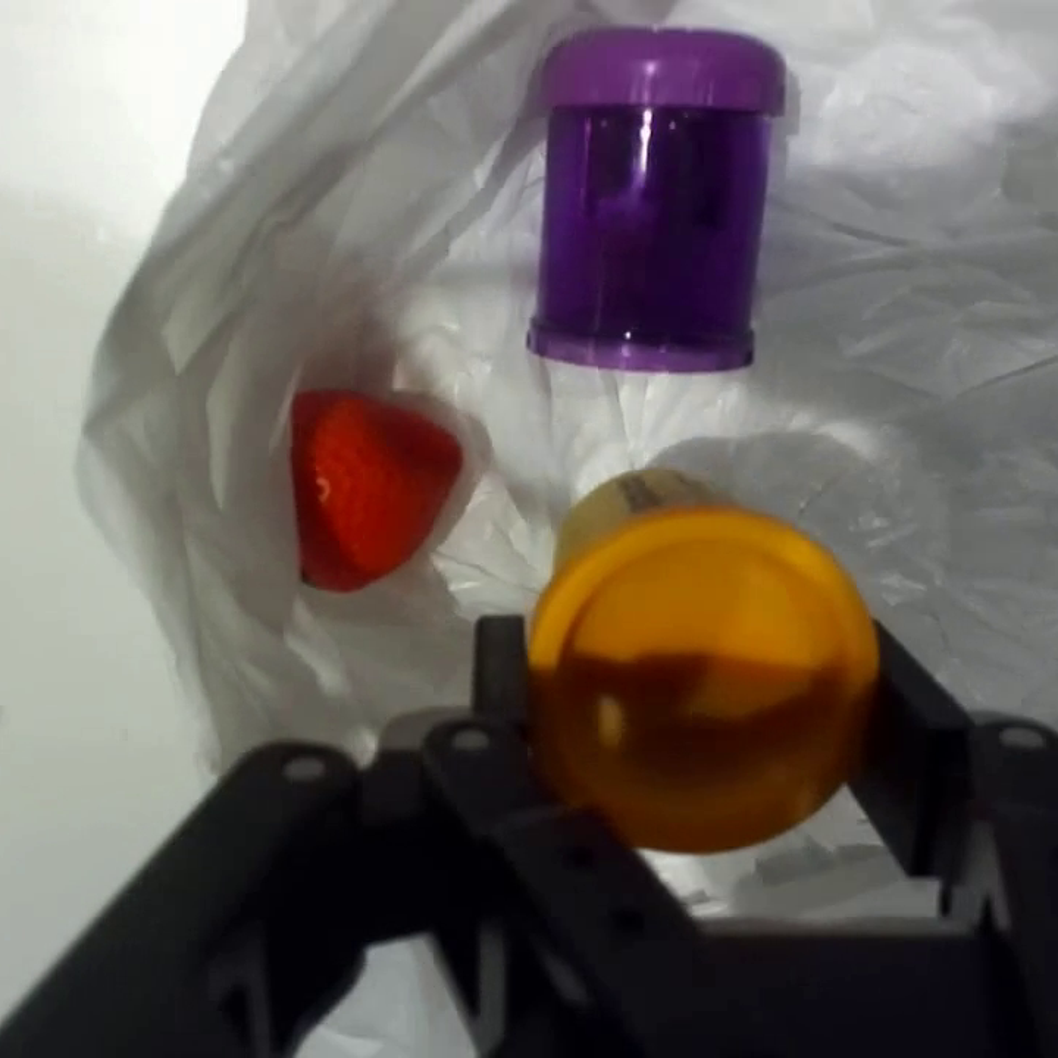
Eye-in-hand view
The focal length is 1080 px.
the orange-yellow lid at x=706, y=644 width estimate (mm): 47
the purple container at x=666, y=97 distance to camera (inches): 7
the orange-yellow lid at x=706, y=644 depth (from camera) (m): 0.15
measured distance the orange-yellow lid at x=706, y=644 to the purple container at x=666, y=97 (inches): 4
